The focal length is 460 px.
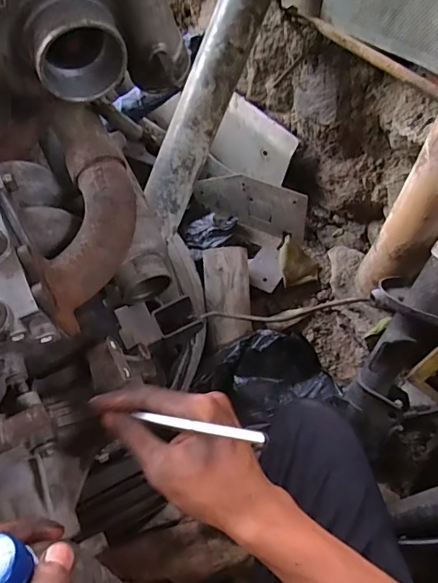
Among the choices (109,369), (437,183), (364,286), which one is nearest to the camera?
(109,369)

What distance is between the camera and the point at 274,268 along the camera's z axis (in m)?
0.923

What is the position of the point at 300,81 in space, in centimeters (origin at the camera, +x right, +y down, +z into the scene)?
(14.5, -37.2, 81.8)

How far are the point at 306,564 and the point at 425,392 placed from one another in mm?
599

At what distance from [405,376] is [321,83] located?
1.755 feet

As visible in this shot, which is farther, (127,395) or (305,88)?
(305,88)

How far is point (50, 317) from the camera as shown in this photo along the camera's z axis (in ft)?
1.144

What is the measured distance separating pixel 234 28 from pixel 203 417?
598mm

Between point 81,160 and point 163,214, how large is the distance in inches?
13.92

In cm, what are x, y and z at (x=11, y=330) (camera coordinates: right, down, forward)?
(-14.5, 2.7, 32.3)

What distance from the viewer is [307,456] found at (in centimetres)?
61.4

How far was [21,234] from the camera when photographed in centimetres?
37.5

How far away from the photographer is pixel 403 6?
590 mm

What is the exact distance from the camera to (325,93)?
0.792 m

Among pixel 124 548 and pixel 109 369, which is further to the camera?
pixel 124 548

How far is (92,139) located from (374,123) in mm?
563

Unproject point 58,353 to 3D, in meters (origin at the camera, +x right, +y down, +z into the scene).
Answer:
(-0.142, 0.055, 0.409)

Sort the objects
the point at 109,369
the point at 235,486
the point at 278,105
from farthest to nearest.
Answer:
1. the point at 278,105
2. the point at 109,369
3. the point at 235,486

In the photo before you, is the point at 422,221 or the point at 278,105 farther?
the point at 278,105

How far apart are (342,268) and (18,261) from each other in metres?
0.652

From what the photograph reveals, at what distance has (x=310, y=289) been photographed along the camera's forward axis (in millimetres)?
938

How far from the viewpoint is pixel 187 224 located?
1019 millimetres

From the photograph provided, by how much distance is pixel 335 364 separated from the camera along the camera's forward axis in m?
0.883
